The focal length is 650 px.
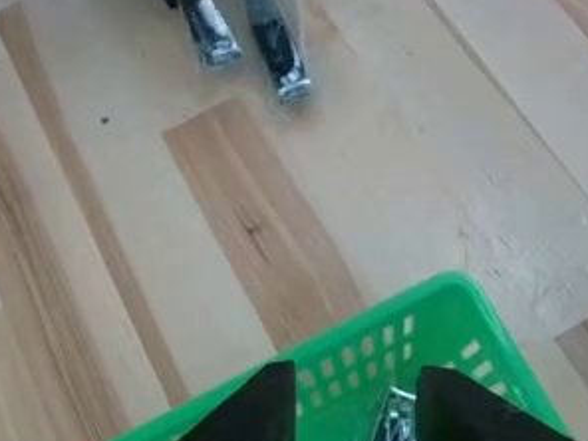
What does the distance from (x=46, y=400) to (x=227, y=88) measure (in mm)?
147

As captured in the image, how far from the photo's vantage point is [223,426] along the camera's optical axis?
77 millimetres

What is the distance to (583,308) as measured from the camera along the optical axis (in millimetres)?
234

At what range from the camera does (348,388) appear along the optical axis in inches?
8.57

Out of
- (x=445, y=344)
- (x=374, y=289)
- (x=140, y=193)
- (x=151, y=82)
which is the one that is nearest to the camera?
(x=445, y=344)

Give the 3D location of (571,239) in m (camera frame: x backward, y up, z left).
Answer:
(-0.244, -0.007, -0.105)

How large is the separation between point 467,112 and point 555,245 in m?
0.066

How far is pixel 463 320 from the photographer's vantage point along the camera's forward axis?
0.187 meters

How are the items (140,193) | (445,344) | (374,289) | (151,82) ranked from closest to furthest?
(445,344)
(374,289)
(140,193)
(151,82)

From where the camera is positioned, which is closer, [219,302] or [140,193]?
[219,302]

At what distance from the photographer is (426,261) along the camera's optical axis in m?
0.246

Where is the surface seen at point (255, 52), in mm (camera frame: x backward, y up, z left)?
(-290, 73, 17)

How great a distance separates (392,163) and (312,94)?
0.047 meters

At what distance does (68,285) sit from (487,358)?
16.3 centimetres

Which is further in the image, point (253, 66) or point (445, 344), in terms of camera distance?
point (253, 66)

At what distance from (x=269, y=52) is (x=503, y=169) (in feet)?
0.357

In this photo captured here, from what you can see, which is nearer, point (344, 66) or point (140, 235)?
point (140, 235)

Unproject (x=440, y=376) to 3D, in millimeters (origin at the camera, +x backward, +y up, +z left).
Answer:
(-97, -24, -22)

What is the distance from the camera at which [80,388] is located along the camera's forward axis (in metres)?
0.238

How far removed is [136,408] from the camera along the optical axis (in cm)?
23.4

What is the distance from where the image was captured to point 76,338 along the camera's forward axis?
0.246 m

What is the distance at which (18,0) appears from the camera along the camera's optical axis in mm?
312

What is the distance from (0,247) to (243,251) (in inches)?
3.96
